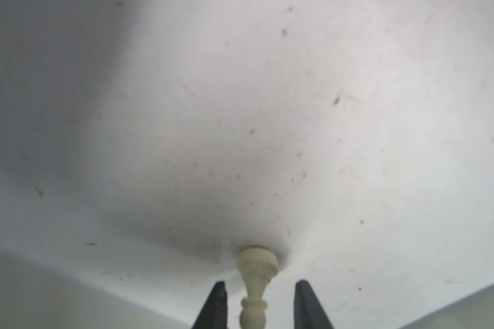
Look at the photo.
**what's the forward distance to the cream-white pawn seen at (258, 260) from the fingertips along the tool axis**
Approximately 0.3 inches

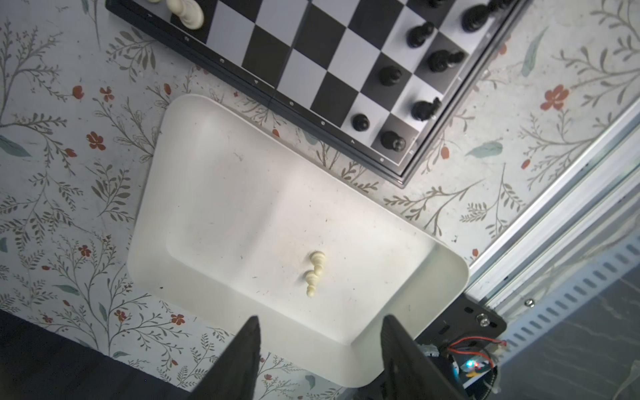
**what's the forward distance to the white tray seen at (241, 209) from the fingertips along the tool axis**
Approximately 5.3 inches

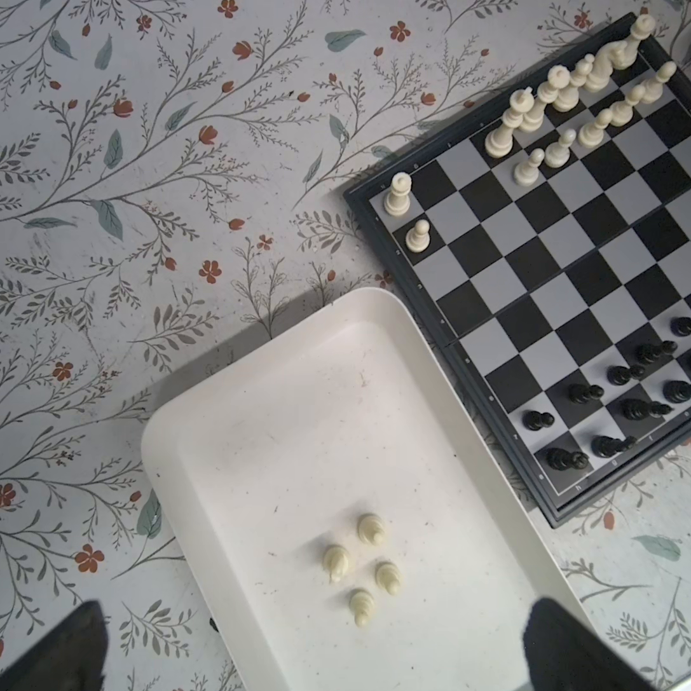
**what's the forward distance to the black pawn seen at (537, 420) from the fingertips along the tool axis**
Approximately 6.7 inches

